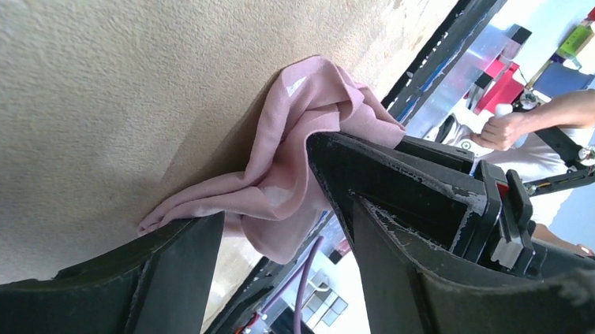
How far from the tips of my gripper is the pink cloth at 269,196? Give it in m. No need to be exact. 0.02
